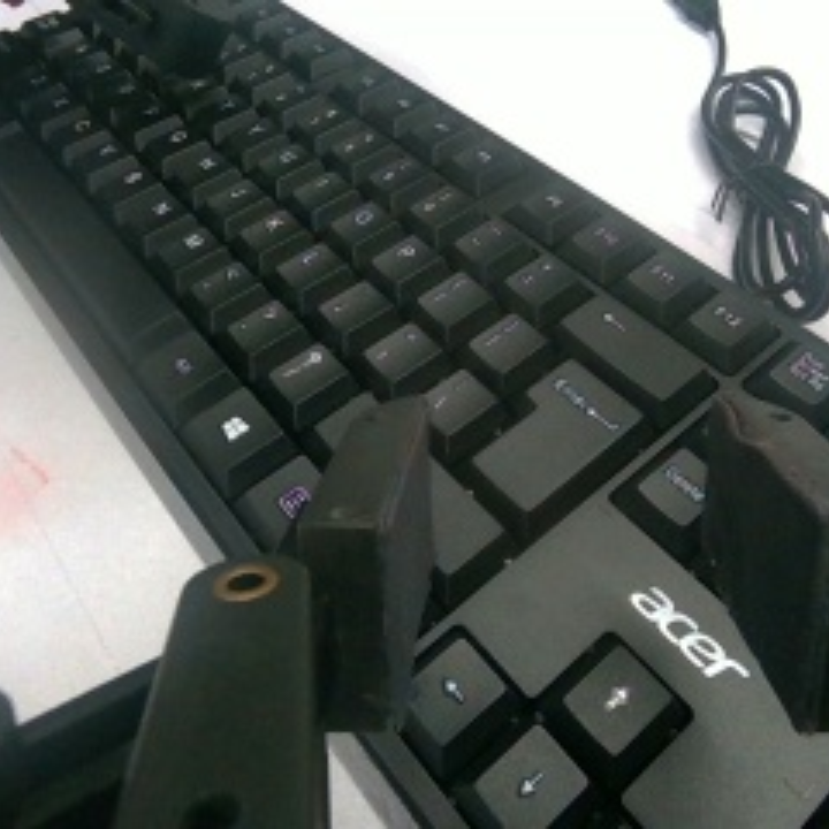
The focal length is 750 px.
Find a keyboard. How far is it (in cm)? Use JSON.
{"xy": [302, 250], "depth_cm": 19.1}
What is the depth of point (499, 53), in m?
0.288
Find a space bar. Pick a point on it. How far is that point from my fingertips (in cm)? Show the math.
Where the fingertips would meet: pixel (562, 457), depth ≈ 11.2 cm
Space bar: pixel (129, 309), depth ≈ 18.1 cm
Ahead = object depth − fingertip depth = 18.1 − 11.2 = 6.9 cm
Right of the fingertips ≈ -9.9 cm
Down from the fingertips ≈ -3.2 cm
Straight-line distance = √(ahead² + right² + down²) = √(6.9² + (-9.9)² + (-3.2)²) = 12.5 cm
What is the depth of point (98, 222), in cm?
20.2
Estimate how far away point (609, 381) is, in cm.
16.3
